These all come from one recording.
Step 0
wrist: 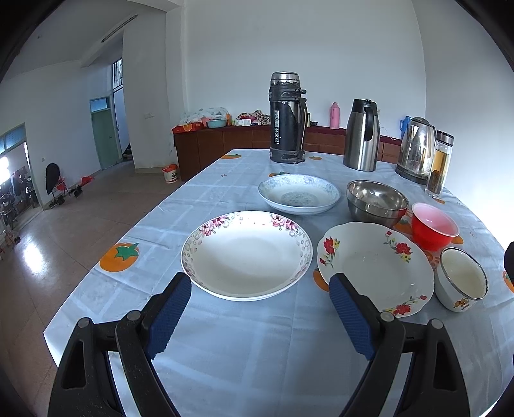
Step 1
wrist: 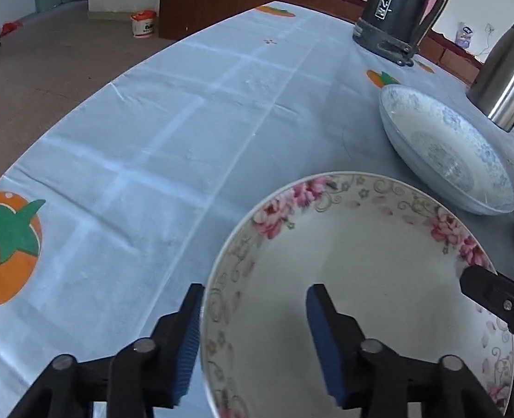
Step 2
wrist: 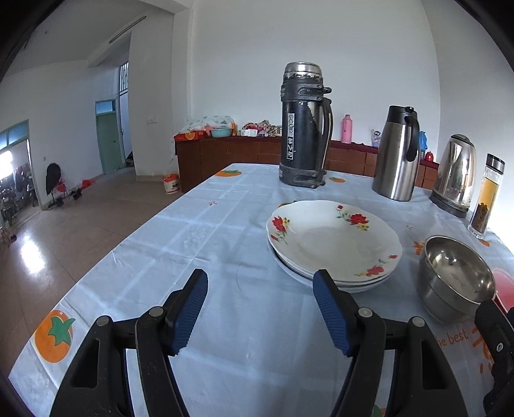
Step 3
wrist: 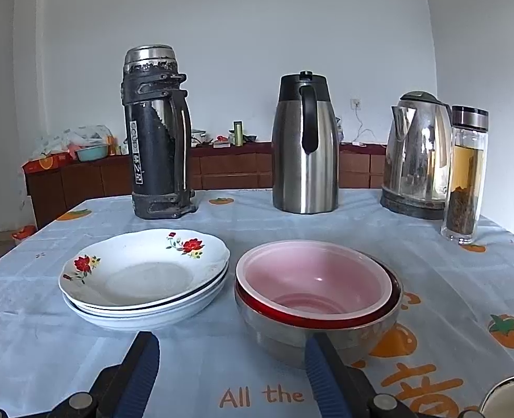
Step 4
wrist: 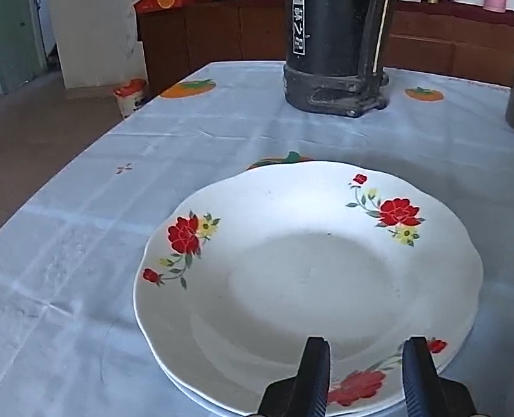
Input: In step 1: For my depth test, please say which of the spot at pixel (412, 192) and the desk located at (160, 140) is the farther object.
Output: The desk located at (160, 140).
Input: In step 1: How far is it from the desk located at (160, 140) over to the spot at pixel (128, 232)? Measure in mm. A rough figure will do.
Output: 75 millimeters.
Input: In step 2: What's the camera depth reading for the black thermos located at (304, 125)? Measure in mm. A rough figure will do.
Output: 427 millimeters.
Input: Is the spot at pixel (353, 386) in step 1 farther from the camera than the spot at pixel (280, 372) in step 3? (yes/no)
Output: No.
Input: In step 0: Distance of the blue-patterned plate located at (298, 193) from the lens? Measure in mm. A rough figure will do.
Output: 444 millimeters.
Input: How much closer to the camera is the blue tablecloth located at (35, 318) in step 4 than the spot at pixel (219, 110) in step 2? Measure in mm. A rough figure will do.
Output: 2202 millimeters.
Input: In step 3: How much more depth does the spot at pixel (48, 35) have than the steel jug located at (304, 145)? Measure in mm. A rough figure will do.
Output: 1774 millimeters.
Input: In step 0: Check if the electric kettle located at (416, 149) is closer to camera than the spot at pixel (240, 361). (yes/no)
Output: No.
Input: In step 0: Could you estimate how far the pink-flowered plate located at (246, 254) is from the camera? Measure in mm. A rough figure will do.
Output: 286 millimeters.
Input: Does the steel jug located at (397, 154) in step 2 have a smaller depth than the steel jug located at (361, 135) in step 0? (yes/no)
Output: Yes.
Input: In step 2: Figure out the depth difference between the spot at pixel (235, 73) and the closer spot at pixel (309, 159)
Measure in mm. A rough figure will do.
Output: 1652 millimeters.
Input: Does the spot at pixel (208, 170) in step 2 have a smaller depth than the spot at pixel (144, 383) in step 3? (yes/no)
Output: No.
